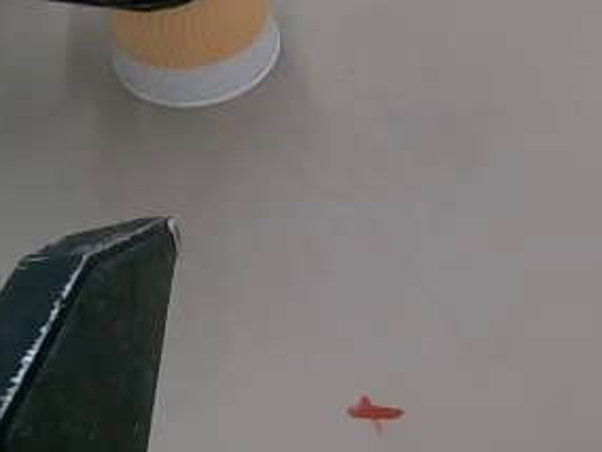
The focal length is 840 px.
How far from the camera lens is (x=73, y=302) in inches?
2.87

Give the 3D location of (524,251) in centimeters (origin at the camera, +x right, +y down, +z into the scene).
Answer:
(8.0, 0.9, 29.5)

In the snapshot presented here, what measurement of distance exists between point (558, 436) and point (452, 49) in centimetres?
18.0

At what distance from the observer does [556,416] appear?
0.840ft

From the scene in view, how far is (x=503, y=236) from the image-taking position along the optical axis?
0.984ft

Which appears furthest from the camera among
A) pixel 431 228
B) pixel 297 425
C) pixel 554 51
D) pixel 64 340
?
pixel 554 51

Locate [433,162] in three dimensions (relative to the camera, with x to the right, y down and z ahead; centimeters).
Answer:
(5.2, -2.5, 32.5)

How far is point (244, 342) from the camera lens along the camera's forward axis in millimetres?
283

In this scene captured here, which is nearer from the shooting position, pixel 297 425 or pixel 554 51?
pixel 297 425

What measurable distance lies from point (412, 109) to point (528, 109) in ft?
0.16

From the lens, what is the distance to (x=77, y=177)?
1.099 ft

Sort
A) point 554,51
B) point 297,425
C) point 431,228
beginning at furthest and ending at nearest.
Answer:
point 554,51, point 431,228, point 297,425

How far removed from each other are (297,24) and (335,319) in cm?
15.7

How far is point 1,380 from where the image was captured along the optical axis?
0.07 meters

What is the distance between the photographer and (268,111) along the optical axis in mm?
349

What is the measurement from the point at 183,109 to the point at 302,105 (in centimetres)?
4.9

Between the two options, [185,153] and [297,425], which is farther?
[185,153]

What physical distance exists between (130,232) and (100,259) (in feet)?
0.04

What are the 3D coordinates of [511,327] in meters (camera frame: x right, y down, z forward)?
(0.071, 0.034, 0.277)

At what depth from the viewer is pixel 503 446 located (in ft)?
0.83

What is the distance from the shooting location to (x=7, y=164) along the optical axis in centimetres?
34.2

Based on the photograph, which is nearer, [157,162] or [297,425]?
[297,425]

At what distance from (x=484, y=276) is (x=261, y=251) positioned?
3.14 inches
